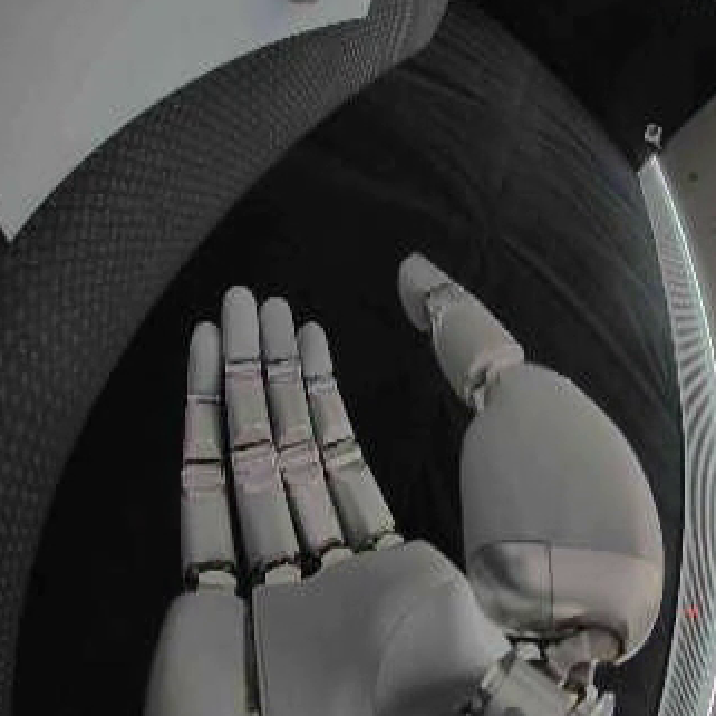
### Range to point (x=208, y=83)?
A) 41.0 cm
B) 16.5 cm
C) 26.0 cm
B)

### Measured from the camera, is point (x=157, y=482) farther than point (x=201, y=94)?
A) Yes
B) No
A)

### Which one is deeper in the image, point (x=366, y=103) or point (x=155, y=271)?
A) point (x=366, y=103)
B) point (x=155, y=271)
A)

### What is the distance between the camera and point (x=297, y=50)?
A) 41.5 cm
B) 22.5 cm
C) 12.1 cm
B)

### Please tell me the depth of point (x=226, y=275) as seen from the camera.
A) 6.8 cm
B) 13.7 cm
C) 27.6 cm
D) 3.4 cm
C)

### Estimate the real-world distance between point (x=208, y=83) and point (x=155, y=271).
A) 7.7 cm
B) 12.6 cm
B)

